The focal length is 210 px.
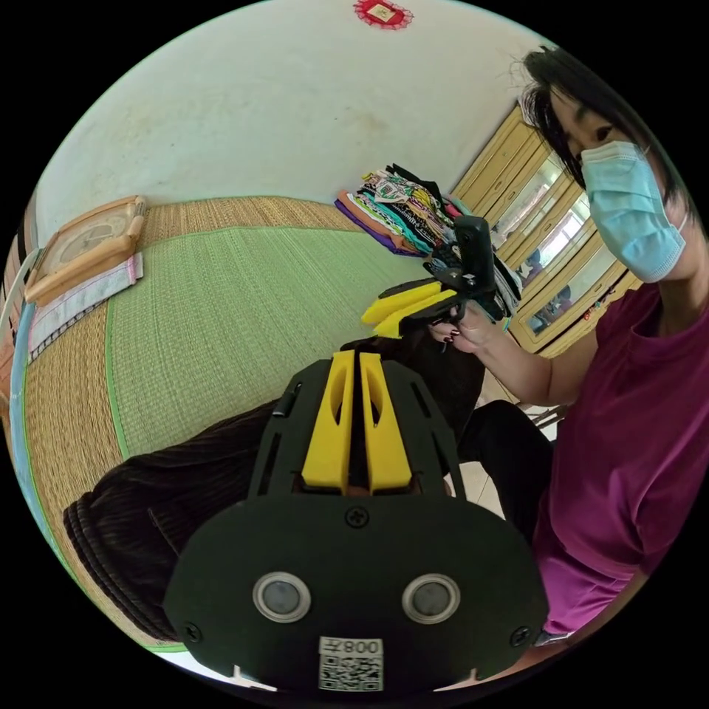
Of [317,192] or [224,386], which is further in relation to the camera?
[317,192]

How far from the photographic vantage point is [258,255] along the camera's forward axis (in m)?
0.500

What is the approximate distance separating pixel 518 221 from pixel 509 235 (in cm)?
17.4

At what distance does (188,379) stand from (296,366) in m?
0.196

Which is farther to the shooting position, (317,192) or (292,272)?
(317,192)

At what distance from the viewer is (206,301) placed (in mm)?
357

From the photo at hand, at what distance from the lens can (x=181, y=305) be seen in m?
0.324

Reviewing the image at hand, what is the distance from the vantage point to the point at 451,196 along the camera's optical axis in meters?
1.253

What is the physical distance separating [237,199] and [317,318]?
2.395 ft

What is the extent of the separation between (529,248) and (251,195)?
87.24 inches

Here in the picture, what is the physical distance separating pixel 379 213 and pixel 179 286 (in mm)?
963

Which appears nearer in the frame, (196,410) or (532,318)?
(196,410)

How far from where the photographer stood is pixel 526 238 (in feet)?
4.402

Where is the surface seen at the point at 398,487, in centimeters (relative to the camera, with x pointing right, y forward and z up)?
(1.4, 6.3, -4.3)

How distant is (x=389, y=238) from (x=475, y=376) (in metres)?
0.787

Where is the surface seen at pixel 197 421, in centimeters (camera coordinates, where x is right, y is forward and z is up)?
(-24.1, 25.0, -9.0)

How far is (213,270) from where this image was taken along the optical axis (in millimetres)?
404

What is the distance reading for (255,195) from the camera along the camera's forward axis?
0.705m

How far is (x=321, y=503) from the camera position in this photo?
0.051 meters

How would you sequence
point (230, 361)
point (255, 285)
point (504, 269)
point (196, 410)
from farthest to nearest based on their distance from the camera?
point (504, 269) > point (255, 285) > point (230, 361) > point (196, 410)

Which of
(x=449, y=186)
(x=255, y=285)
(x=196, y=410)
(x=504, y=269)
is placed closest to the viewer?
(x=196, y=410)

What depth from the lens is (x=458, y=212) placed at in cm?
124.2

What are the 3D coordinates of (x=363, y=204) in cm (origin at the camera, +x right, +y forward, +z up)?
(3.3, 93.1, 83.9)
